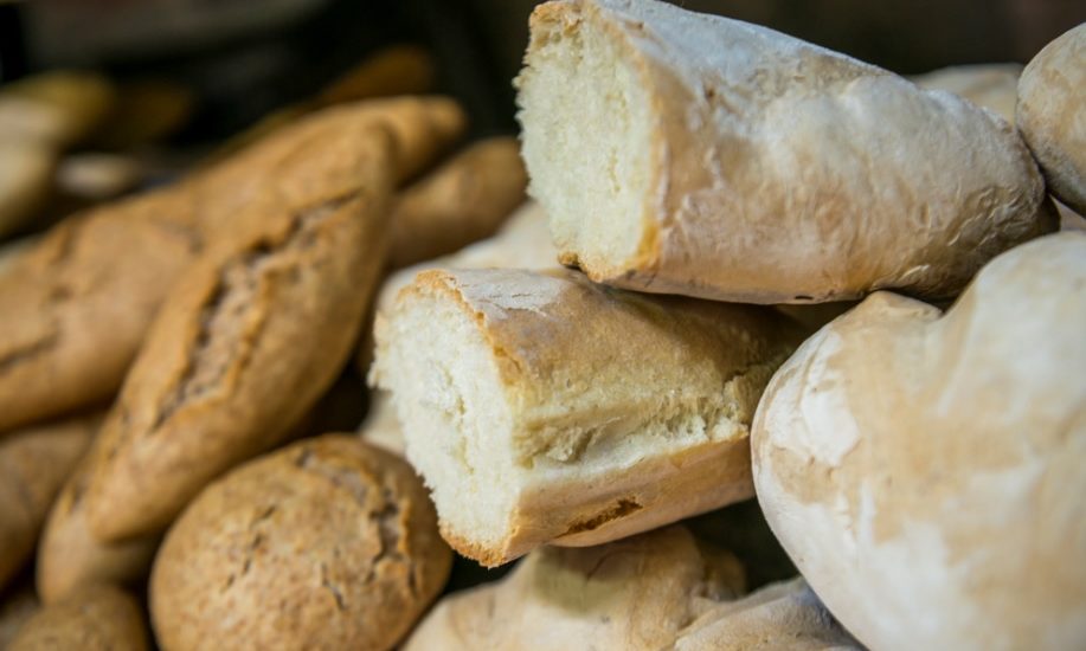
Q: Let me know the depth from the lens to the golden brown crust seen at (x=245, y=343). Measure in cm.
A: 53.7 centimetres
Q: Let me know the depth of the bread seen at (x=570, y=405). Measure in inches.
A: 16.0 inches
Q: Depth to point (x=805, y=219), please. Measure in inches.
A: 15.8 inches
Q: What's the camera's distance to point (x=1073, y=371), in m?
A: 0.357 metres
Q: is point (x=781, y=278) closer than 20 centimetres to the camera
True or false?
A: false
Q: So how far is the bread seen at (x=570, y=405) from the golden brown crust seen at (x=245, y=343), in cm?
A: 17.8 centimetres
